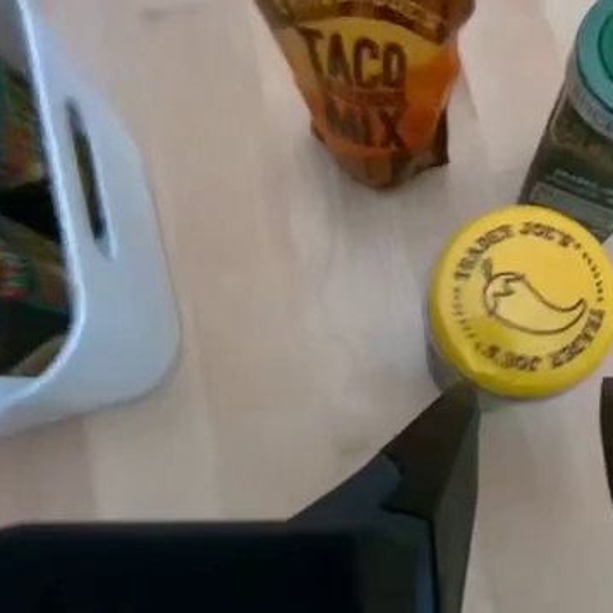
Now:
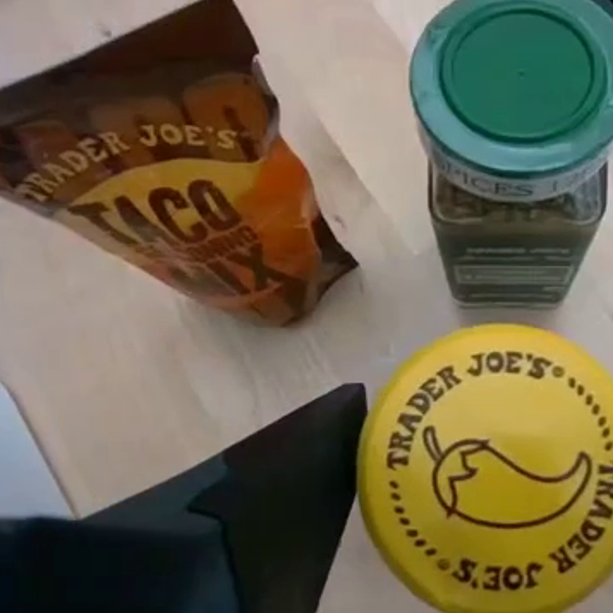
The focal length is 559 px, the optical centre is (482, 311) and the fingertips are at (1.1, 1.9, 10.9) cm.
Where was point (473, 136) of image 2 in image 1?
[607, 81]
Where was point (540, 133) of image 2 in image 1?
out of view
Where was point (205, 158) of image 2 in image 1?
[408, 29]
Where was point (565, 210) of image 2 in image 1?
out of view
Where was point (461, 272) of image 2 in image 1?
[539, 189]
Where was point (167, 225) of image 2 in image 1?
[355, 67]
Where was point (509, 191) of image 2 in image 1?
out of view
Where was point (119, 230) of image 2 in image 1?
[318, 57]
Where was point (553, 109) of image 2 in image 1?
out of view
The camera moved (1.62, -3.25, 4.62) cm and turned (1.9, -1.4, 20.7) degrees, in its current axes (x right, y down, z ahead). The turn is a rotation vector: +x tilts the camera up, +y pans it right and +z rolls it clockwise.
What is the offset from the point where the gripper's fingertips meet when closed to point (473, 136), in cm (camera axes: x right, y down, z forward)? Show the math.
Same point in image 1: (607, 81)
Lens distortion: small
With the camera's turn undone = (607, 81) rotated by (-1.9, 1.4, -20.7) degrees = (534, 70)
Shift in y = 70 - 136 = -66 px
Pixels from centre = 70 - 311 = -241 px
Depth = (focal length * move down - pixels from centre * move ahead) / shift = (559 * (-3.25) - (-241) * 4.62) / (-66) = (-1816.75 - (-1113.42)) / (-66) = -703.33 / (-66) = 10.7 cm
Right of the camera = (x - centre x) * depth / focal length = (473 - 482) * 10.7 / 559 = -0.2 cm
Down from the camera = (y - centre y) * depth / focal length = (136 - 311) * 10.7 / 559 = -3.3 cm
From the fingertips = (right, down, depth) - fingertips = (-0.2, -3.3, 10.7) - (1.1, 1.9, 10.9) = (-1.3, -5.2, -0.2) cm
Would the fingertips close on that exact spot? no
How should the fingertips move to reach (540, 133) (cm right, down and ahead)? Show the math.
Same point in image 1: out of view, so can't triangulate
Estimated depth ~ 10.6 cm
Right of the camera = (x - centre x) * depth / focal length = (540 - 482) * 10.6 / 559 = 1.1 cm
Down from the camera = (y - centre y) * depth / focal length = (133 - 311) * 10.6 / 559 = -3.4 cm
From the fingertips = (right, down, depth) - fingertips = (1.1, -3.4, 10.6) - (1.1, 1.9, 10.9) = (0.0, -5.3, -0.3) cm
Would the fingertips close on that exact spot? no
